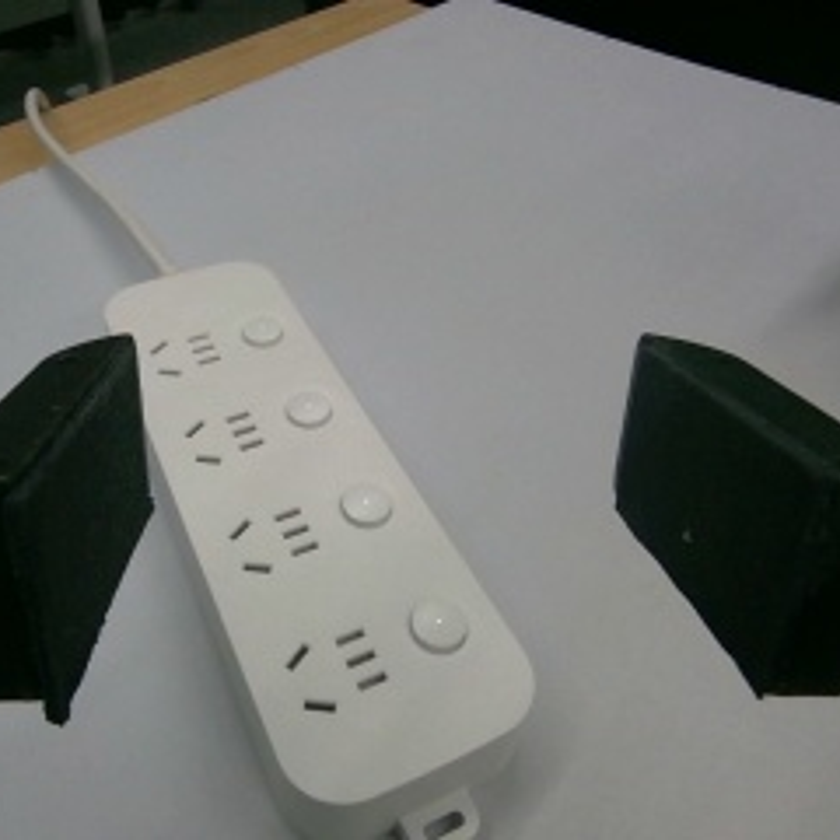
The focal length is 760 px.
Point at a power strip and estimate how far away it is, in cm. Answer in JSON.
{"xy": [376, 659], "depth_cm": 19.3}
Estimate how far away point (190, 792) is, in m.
0.20
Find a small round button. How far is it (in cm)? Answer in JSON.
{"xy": [439, 621], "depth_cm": 19.8}
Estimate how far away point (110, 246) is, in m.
0.36
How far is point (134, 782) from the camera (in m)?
0.20
